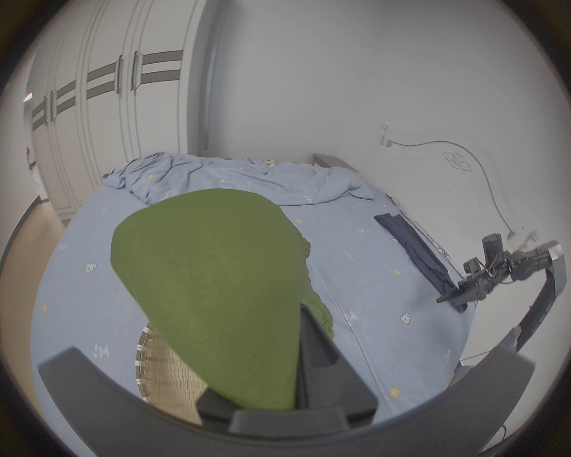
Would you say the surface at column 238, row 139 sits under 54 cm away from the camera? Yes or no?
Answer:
No
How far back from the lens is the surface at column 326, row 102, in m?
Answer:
1.284 m
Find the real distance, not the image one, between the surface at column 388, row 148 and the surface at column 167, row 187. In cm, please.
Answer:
159.7 cm
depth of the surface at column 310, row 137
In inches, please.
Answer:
59.6 in
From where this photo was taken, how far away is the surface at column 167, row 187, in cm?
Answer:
51.6 cm
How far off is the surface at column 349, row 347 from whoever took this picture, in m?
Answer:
0.293 m
